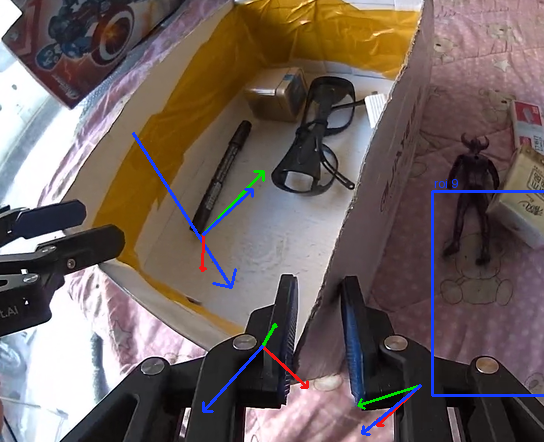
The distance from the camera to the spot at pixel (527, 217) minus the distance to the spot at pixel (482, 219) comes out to -0.034 m.
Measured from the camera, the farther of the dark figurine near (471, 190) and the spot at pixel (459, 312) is the dark figurine near (471, 190).
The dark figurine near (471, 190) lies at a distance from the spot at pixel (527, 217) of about 0.055 m.
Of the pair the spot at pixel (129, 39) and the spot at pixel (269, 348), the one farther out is the spot at pixel (129, 39).
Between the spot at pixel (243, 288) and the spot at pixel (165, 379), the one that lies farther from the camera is the spot at pixel (243, 288).
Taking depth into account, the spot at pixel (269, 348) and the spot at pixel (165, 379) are 0.030 m apart.
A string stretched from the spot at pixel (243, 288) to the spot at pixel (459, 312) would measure 0.171 m.
